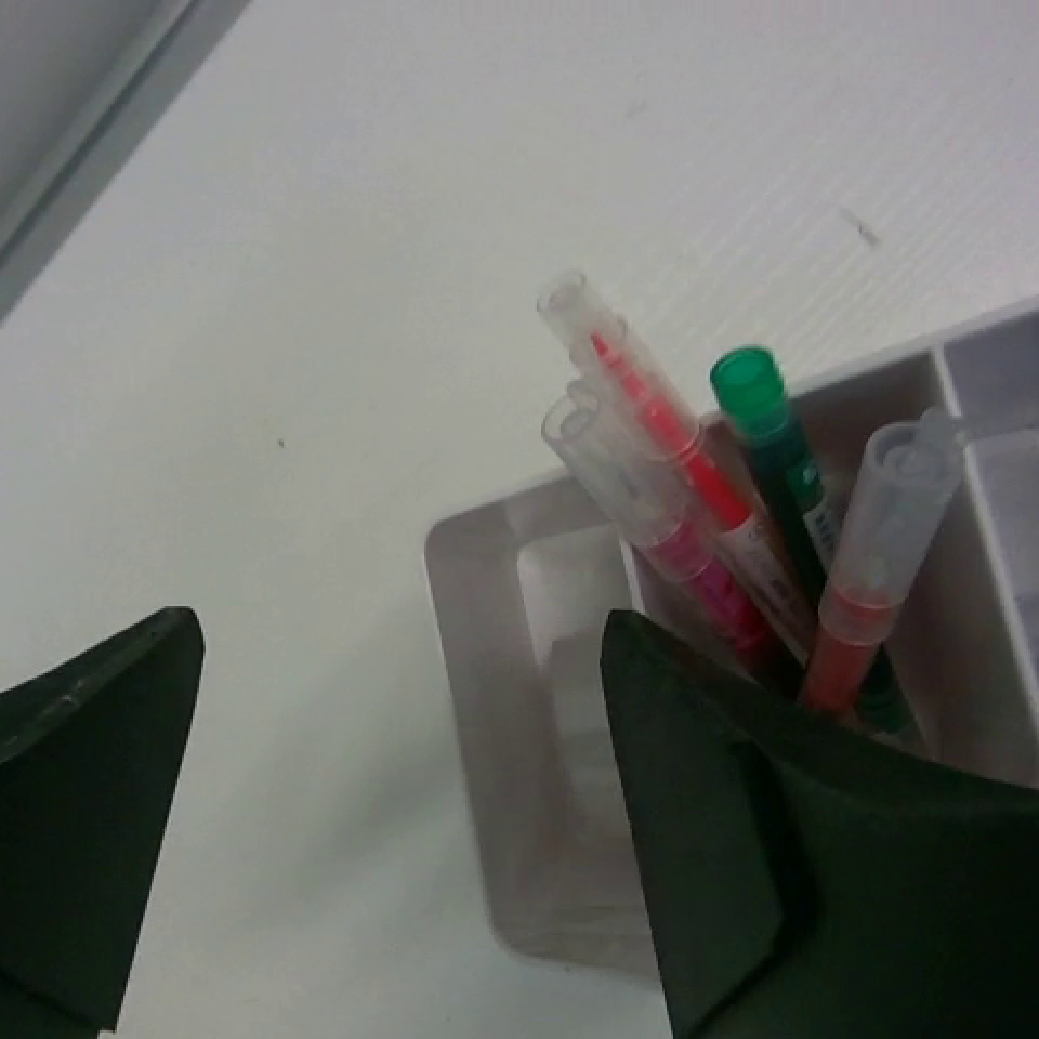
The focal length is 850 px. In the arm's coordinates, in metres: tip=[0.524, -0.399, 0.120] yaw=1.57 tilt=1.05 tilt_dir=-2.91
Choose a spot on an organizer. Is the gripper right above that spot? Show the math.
Organizer: at (1003, 659)
Going straight down, the gripper lands at: (499, 626)
Offset right in the image ≈ 0.090 m
Offset up in the image ≈ -0.006 m
Image right, in the arm's axes = (cos(yaw), sin(yaw)) = (cos(1.57), sin(1.57)) = (0.001, 1.000)
Image up, in the arm's axes = (-sin(yaw), cos(yaw)) = (-1.000, 0.001)
Move = offset right × image right + offset up × image up = 0.090 × (0.001, 1.000) + (-0.006) × (-1.000, 0.001) = (0.006, 0.090) m
Goal = tip + move = (0.524, -0.399) + (0.006, 0.090) = (0.530, -0.309) m
Distance to move = √(0.006² + 0.090²) = 0.090 m
Lined up (within 0.02 m)? 0.090 ≥ 0.02, so no
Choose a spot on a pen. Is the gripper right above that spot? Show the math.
Pen: at (633, 488)
Going straight down, the gripper lands at: (499, 626)
Offset right in the image ≈ 0.041 m
Offset up in the image ≈ 0.021 m
Image right, in the arm's axes = (cos(yaw), sin(yaw)) = (cos(1.57), sin(1.57)) = (0.001, 1.000)
Image up, in the arm's axes = (-sin(yaw), cos(yaw)) = (-1.000, 0.001)
Move = offset right × image right + offset up × image up = 0.041 × (0.001, 1.000) + 0.021 × (-1.000, 0.001) = (-0.021, 0.041) m
Goal = tip + move = (0.524, -0.399) + (-0.021, 0.041) = (0.503, -0.358) m
Distance to move = √((-0.021)² + 0.041²) = 0.046 m
Lined up (within 0.02 m)? 0.046 ≥ 0.02, so no
